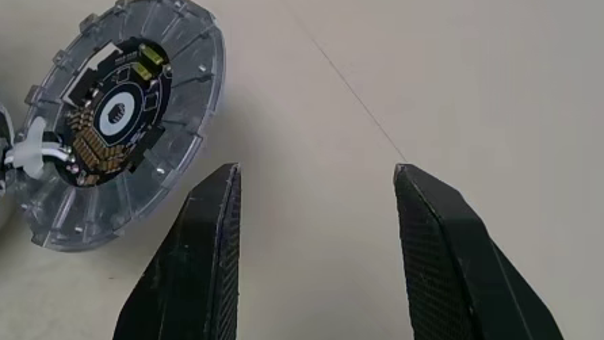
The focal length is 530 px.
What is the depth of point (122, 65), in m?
0.179
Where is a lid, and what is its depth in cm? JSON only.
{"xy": [122, 110], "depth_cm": 17.1}
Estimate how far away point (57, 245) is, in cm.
14.6
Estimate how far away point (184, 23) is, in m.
0.172
